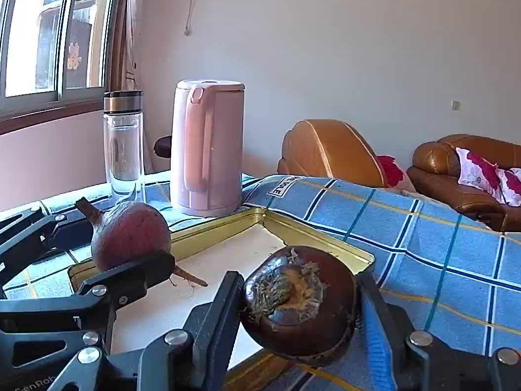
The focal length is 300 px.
<question>Picture a shutter sliding down over the image from the top. Which gets covered first: the pink kettle or the dark brown chestnut-like fruit @ (299,305)?
a) the pink kettle
b) the dark brown chestnut-like fruit</question>
<answer>a)</answer>
<question>Would the claim 'the pink kettle sits to the left of the dark brown chestnut-like fruit @ (299,305) from the camera's view' be a mistake?
a) no
b) yes</question>
<answer>a)</answer>
<question>If a sheet were pulled sideways across the picture so it covered the dark brown chestnut-like fruit @ (299,305) before the pink kettle, which side would it come from, left or right?
a) right
b) left</question>
<answer>a)</answer>
<question>Once the picture is rotated 180 degrees, which would have the smaller top-origin y pixel value, the dark brown chestnut-like fruit @ (299,305) or the pink kettle?
a) the dark brown chestnut-like fruit
b) the pink kettle</question>
<answer>a)</answer>
<question>Which would a tape measure from the camera show a bigger reading for, the dark brown chestnut-like fruit @ (299,305) or the pink kettle?
a) the dark brown chestnut-like fruit
b) the pink kettle</question>
<answer>b)</answer>
